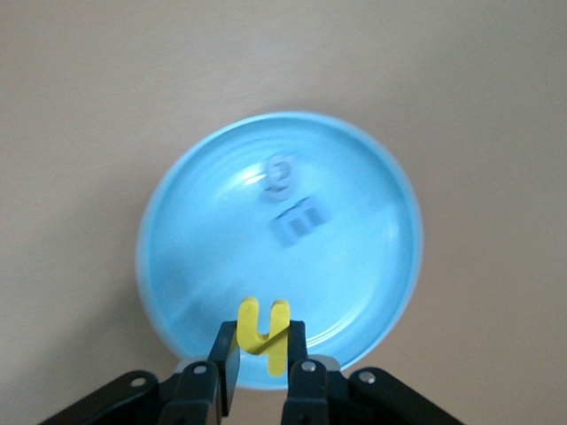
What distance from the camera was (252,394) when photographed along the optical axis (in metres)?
0.273

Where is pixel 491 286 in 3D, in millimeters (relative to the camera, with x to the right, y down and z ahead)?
(184, 65, 303)

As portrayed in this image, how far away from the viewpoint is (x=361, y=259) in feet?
0.876

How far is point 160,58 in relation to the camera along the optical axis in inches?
8.73

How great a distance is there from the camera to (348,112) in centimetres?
25.2

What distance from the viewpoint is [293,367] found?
0.384 feet

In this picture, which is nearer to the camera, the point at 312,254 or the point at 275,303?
the point at 275,303

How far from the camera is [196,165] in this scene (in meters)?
0.222

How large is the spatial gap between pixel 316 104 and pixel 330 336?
0.579ft

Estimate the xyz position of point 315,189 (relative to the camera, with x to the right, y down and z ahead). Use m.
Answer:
(0.022, -0.018, 0.252)

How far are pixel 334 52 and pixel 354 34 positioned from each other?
2.0 centimetres

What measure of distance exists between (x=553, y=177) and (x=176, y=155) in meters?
0.316

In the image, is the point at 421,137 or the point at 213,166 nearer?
the point at 213,166

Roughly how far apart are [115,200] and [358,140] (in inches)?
6.65

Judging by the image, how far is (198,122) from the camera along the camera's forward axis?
23.3 centimetres

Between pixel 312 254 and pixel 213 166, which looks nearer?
pixel 213 166

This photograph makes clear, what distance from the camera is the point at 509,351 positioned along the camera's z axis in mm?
319

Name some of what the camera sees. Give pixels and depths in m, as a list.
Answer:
- yellow letter (278,335): 0.149 m
